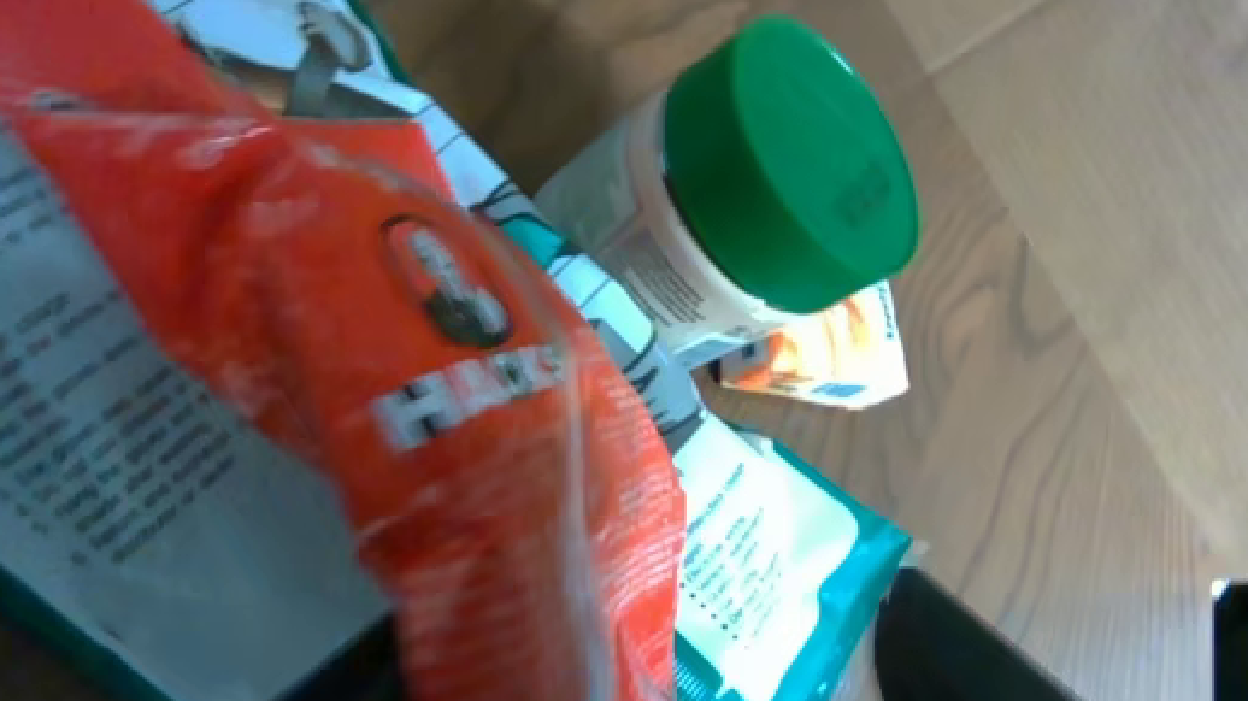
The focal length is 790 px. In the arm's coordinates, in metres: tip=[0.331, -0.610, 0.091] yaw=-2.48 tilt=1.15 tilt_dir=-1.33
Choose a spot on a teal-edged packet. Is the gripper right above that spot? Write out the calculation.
Teal-edged packet: at (789, 574)
Going straight down, the gripper lands at: (359, 673)
Offset right in the picture ~ 0.089 m
Offset up in the picture ~ 0.028 m
Picture right, in the arm's axes = (cos(yaw), sin(yaw)) = (cos(-2.48), sin(-2.48)) = (-0.789, -0.614)
Picture up, in the arm's axes = (-sin(yaw), cos(yaw)) = (0.614, -0.789)
Move = offset right * picture right + offset up * picture up = 0.089 * (-0.789, -0.614) + 0.028 * (0.614, -0.789) = (-0.053, -0.077) m
New position = tip + move = (0.331, -0.610) + (-0.053, -0.077) = (0.278, -0.687) m
Length of the move = sqrt((-0.053)**2 + (-0.077)**2) = 0.093 m
Lined up (within 0.02 m)? 0.093 >= 0.02, so no
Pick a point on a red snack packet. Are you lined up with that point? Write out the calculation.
Red snack packet: at (454, 384)
Going straight down, the gripper lands at: (359, 673)
Offset right in the picture ~ -0.036 m, ignoring height (the point only appears right of the landing spot because of the viewpoint)
Offset up in the picture ~ 0.016 m
Picture right, in the arm's axes = (cos(yaw), sin(yaw)) = (cos(-2.48), sin(-2.48)) = (-0.789, -0.614)
Picture up, in the arm's axes = (-sin(yaw), cos(yaw)) = (0.614, -0.789)
Move = offset right * picture right + offset up * picture up = -0.036 * (-0.789, -0.614) + 0.016 * (0.614, -0.789) = (0.038, 0.009) m
New position = tip + move = (0.331, -0.610) + (0.038, 0.009) = (0.369, -0.601) m
Length of the move = sqrt(0.038**2 + 0.009**2) = 0.039 m
Lined up (within 0.02 m)? 0.039 >= 0.02, so no
